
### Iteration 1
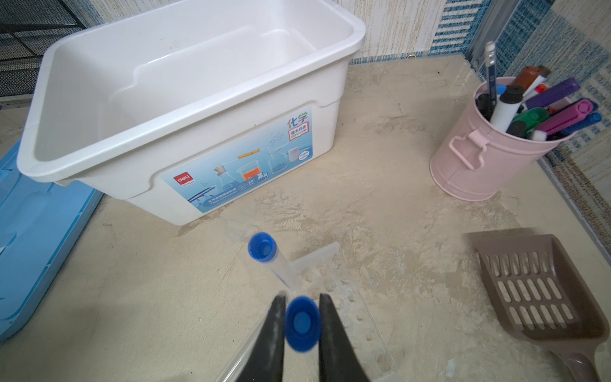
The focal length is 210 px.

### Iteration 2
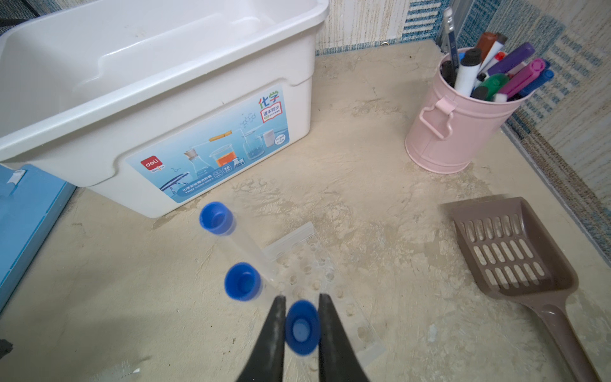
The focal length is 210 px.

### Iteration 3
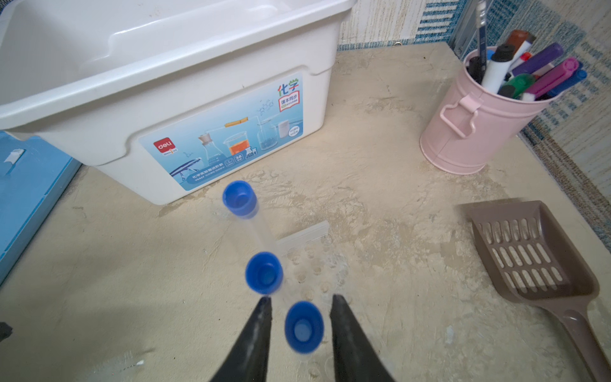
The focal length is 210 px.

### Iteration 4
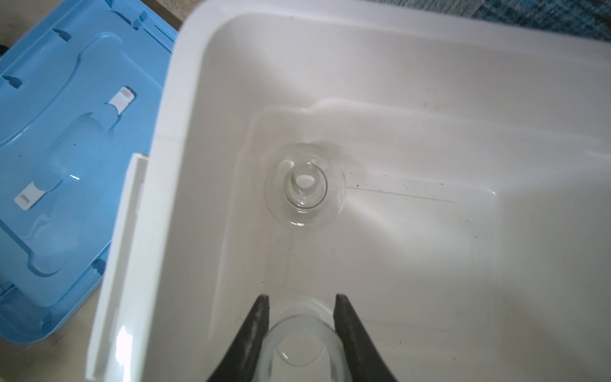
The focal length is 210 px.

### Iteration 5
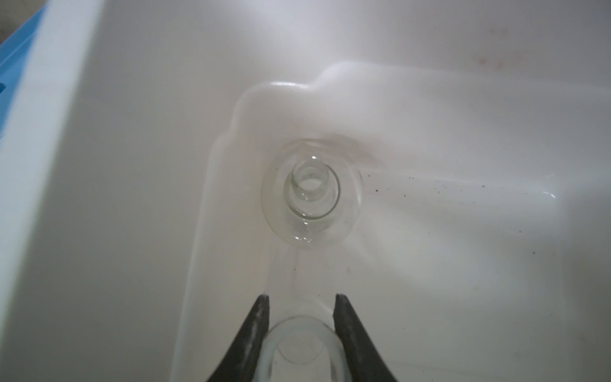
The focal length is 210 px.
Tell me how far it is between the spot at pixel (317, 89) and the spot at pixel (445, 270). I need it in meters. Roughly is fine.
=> I'd say 0.20 metres.
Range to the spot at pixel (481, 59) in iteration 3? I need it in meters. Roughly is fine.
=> Looks like 0.22 metres.
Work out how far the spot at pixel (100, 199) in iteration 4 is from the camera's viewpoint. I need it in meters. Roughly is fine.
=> The spot at pixel (100, 199) in iteration 4 sits about 0.24 metres away.
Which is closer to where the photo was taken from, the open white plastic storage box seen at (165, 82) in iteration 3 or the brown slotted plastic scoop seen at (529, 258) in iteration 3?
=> That would be the open white plastic storage box.
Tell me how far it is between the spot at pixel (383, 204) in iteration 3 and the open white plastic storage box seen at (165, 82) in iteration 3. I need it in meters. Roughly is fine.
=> Just about 0.27 metres.
